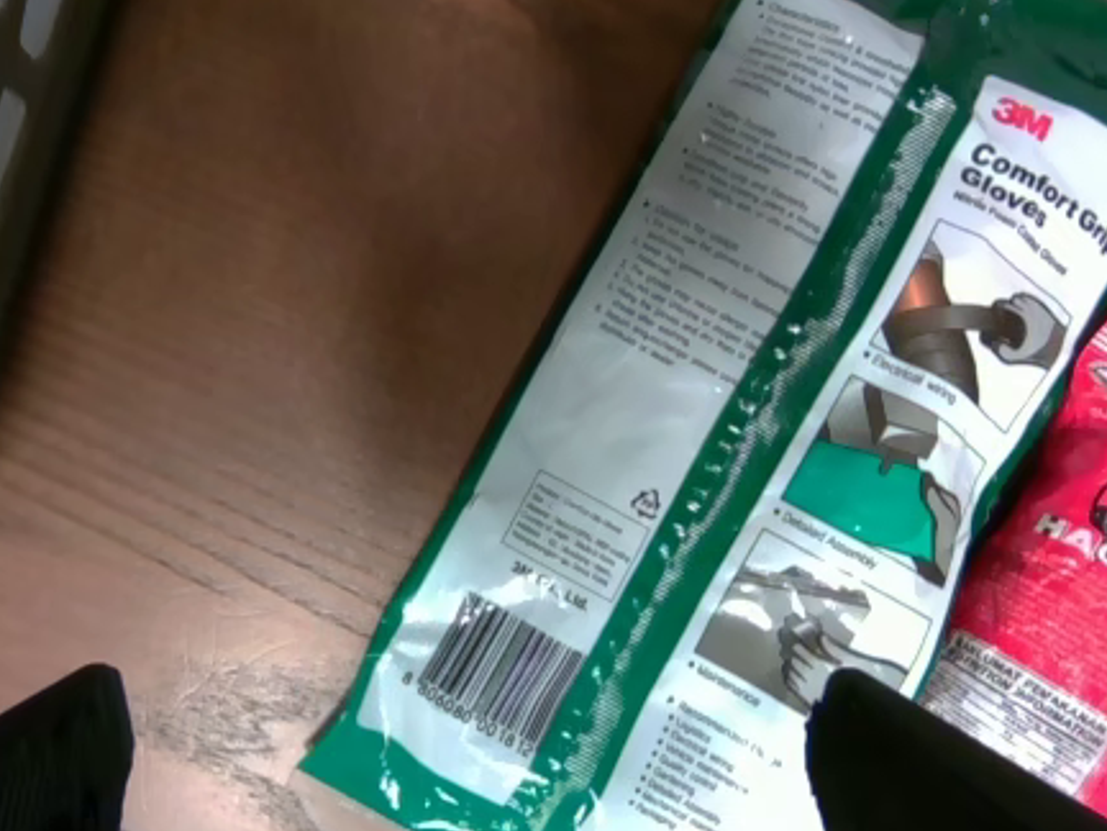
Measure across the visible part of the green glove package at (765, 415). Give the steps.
True size ~ 12.7 cm
Edge pixels: (566, 304), (976, 533)
Size in the image = sqrt((976 - 566)**2 + (533 - 304)**2) = 470 px
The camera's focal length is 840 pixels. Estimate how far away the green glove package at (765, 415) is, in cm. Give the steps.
Depth = focal length * true size / size in the image = 840 * 12.7 / 470 = 22.7 cm
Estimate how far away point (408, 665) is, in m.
0.226
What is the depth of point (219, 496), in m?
0.236
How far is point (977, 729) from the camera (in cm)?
21.5
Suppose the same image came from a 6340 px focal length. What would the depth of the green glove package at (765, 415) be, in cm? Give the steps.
Depth = focal length * true size / size in the image = 6340 * 12.7 / 470 = 171.3 cm
